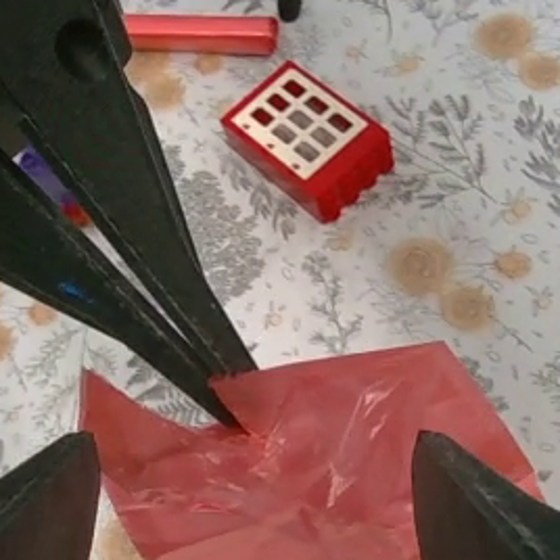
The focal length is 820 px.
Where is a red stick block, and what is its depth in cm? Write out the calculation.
Location: (295, 128)
Edge pixels: (252, 91), (366, 187)
Size in pixels = √((366 − 252)² + (187 − 91)²) = 149 px
Real size ≈ 10.0 cm
Depth = focal length × real size ÷ size in pixels = 820 × 10.0 ÷ 149 = 55.0 cm
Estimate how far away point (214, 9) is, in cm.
62.8
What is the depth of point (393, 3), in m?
0.589
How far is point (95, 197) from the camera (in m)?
0.134
